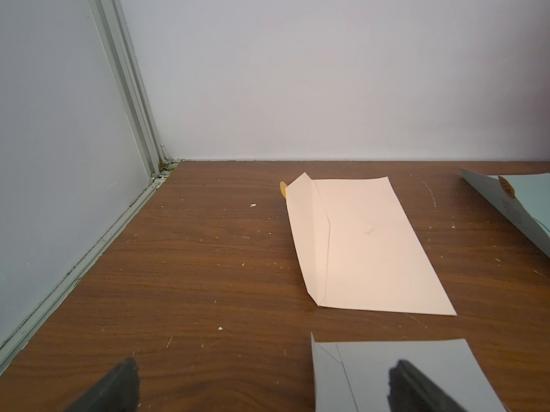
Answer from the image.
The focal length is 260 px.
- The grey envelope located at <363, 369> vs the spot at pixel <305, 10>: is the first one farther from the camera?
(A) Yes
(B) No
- (B) No
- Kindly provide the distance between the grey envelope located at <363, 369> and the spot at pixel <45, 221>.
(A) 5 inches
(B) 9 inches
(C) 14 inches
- (C) 14 inches
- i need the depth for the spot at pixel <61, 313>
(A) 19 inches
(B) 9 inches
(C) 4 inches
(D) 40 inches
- (B) 9 inches
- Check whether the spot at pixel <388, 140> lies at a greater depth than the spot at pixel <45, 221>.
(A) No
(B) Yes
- (B) Yes
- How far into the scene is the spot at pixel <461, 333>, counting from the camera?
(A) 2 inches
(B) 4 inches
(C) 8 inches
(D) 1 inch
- (C) 8 inches
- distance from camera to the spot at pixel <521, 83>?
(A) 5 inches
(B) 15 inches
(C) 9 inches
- (B) 15 inches
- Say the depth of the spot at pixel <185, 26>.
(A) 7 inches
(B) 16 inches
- (B) 16 inches
